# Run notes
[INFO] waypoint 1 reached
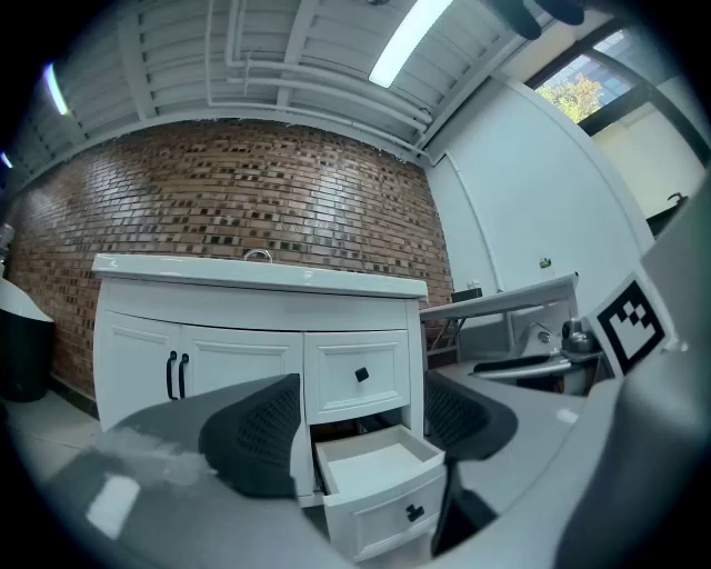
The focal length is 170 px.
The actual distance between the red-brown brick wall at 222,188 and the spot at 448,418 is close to 1.340 meters.
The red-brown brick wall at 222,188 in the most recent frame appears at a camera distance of 0.794 meters.
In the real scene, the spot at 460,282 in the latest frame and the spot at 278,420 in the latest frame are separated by 1.418 meters, point to point.
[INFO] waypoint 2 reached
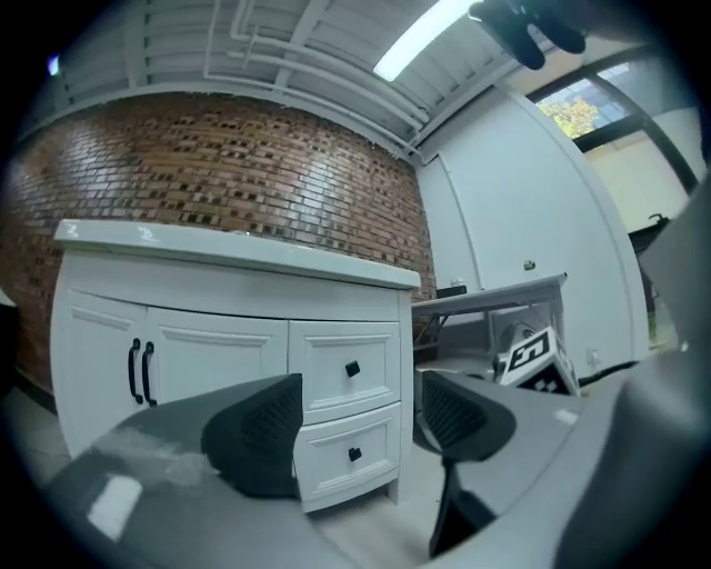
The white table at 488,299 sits 0.535 meters from the camera.
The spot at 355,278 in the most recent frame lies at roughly 0.383 meters from the camera.
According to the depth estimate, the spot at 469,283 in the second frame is 1.080 meters from the camera.
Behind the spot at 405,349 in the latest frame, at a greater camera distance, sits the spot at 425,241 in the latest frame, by 0.915 meters.
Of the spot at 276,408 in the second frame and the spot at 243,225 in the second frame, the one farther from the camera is the spot at 243,225 in the second frame.
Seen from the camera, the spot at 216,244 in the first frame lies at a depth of 0.728 meters.
